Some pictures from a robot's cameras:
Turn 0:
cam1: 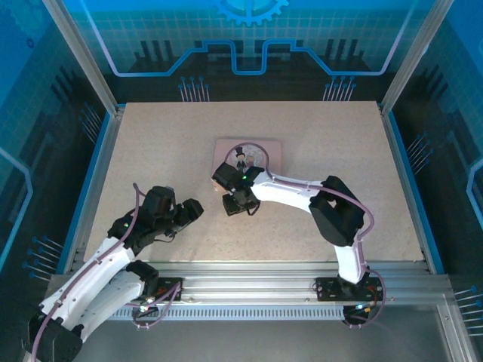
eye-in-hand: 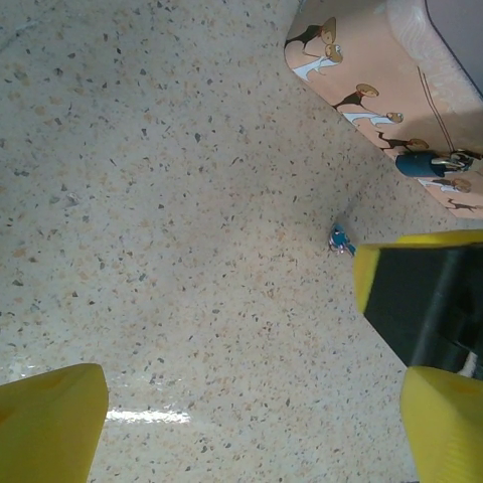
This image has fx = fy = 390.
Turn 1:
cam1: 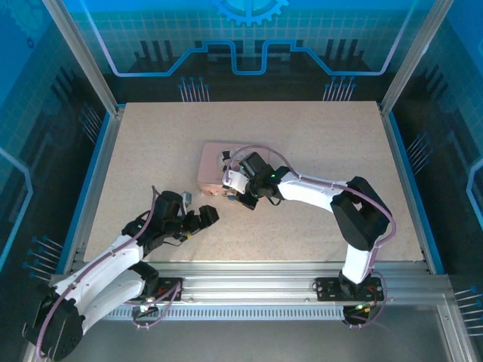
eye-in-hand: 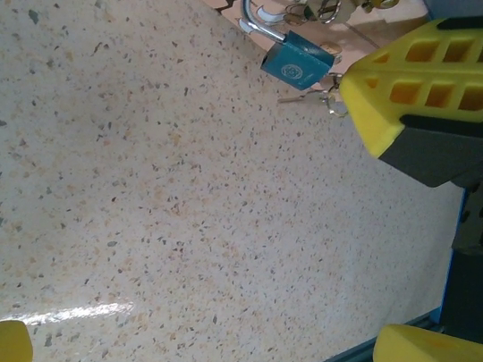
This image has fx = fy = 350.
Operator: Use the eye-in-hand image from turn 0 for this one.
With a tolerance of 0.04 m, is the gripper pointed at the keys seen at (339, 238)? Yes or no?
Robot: No
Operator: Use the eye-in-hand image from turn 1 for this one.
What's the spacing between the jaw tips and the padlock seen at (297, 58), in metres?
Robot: 0.125
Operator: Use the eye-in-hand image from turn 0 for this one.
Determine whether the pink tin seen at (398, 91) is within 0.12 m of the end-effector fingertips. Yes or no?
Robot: No
